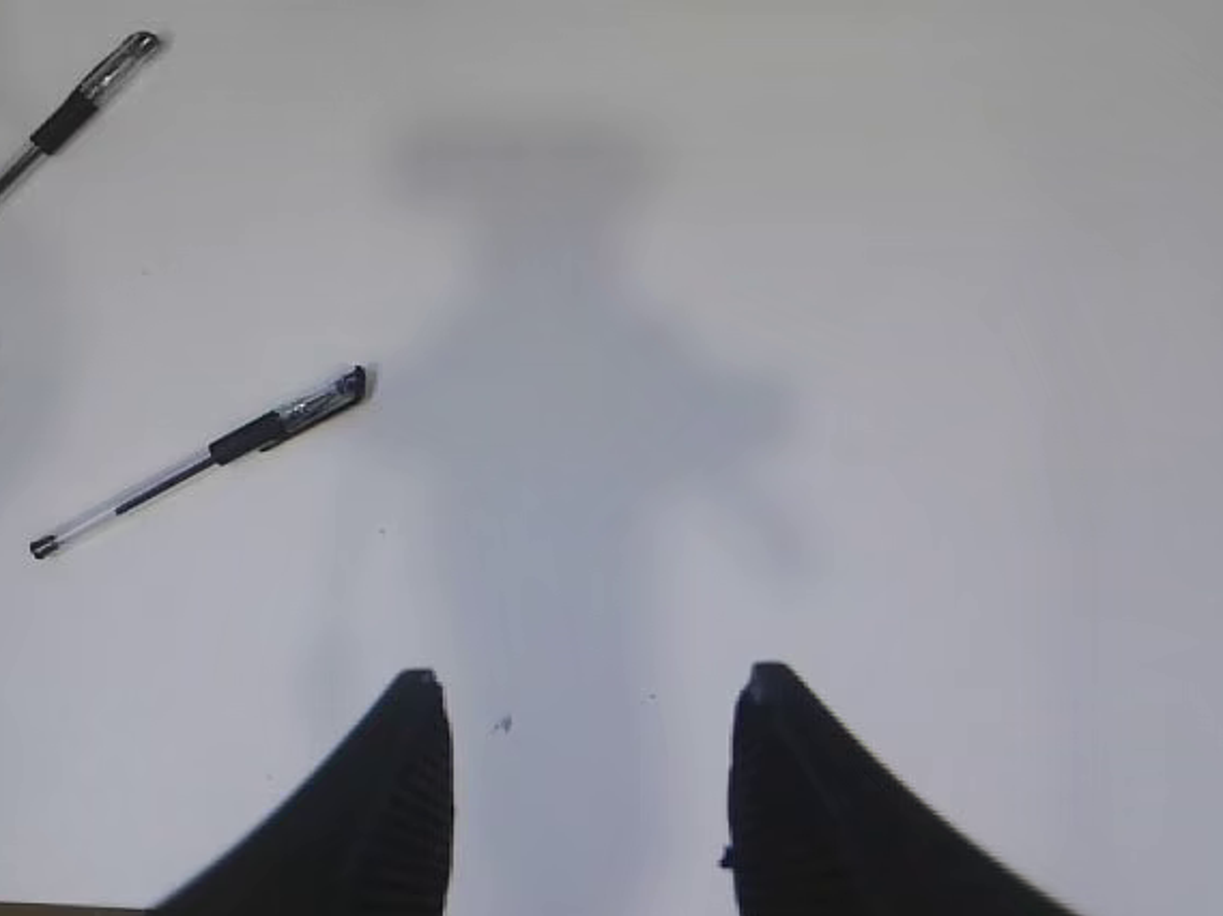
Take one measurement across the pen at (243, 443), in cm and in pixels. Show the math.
Actual size ≈ 15.2 cm
Edges: (31, 552), (366, 381)
Apparent size = √((366 − 31)² + (552 − 381)²) = 376 px
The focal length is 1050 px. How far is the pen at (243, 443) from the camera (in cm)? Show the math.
Distance = focal length × actual size / apparent size = 1050 × 15.2 / 376 = 42.4 cm
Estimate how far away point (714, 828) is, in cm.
38.2
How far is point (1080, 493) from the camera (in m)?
0.380
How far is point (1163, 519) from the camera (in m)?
0.375
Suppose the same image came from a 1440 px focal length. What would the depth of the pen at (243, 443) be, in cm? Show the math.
Distance = focal length × actual size / apparent size = 1440 × 15.2 / 376 = 58.2 cm
